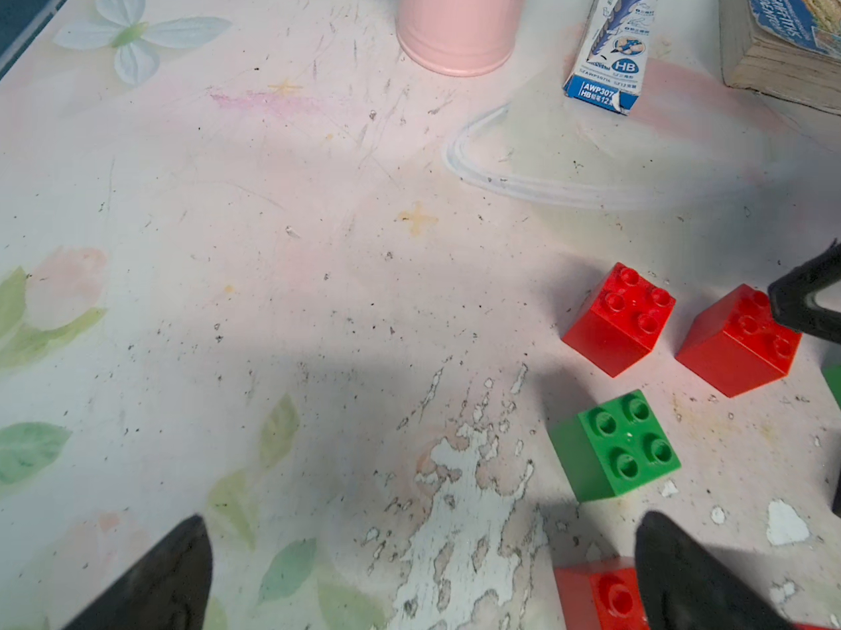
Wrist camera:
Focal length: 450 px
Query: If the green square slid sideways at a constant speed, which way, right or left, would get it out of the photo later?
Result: left
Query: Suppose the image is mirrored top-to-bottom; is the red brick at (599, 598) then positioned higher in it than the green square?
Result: yes
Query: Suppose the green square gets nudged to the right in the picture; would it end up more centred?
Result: no
